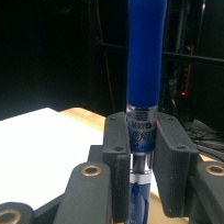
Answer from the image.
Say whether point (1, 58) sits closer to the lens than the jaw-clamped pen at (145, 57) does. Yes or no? no
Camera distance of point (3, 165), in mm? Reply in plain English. The distance between the lens and point (3, 165) is 395 mm.
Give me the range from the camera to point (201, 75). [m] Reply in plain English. Looking through the camera, point (201, 75) is about 1.985 m away.
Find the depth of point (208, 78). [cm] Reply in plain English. Along the camera's viewing axis, point (208, 78) is 191.3 cm out.
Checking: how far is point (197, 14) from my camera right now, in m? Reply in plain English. The depth of point (197, 14) is 1.908 m.
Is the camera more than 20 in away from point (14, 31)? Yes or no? yes
